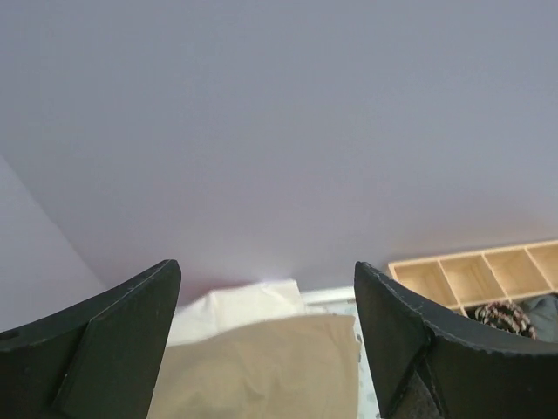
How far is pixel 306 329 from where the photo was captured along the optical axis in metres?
0.463

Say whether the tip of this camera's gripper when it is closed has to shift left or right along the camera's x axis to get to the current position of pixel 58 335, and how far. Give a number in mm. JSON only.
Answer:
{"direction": "left", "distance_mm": 39}

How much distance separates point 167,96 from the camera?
0.250m

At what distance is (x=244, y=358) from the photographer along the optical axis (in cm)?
41.8

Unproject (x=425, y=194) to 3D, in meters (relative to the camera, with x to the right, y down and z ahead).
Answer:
(0.163, -0.021, 0.393)

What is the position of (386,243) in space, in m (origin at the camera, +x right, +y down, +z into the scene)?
(0.141, 0.044, 0.471)

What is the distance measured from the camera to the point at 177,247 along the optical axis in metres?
0.405

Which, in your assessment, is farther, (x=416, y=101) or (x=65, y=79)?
(x=416, y=101)

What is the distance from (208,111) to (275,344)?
0.310 m

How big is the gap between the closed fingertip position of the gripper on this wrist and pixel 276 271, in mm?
344

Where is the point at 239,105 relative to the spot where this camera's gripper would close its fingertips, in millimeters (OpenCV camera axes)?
(-27, -108, 117)

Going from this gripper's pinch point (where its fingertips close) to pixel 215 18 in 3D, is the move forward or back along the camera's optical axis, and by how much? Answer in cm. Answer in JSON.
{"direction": "forward", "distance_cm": 6.5}

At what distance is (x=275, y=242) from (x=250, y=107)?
0.198 m

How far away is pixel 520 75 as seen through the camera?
0.281 m

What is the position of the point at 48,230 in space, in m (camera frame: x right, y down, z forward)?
(-0.228, 0.017, 0.325)

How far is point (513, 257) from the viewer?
0.541m

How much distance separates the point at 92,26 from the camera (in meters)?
0.206

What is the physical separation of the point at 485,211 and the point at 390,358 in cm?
41.7

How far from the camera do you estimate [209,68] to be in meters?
0.238

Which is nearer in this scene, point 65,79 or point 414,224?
point 65,79

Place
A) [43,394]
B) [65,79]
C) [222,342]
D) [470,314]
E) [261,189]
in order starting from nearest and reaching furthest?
[43,394] → [65,79] → [261,189] → [222,342] → [470,314]

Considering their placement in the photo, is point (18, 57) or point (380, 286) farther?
point (18, 57)

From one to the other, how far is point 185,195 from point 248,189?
62mm

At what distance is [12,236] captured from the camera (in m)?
0.275

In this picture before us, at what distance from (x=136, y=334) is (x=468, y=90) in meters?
0.306

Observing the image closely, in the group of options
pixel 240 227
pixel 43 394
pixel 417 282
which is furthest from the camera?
pixel 417 282

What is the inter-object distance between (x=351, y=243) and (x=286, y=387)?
196 mm
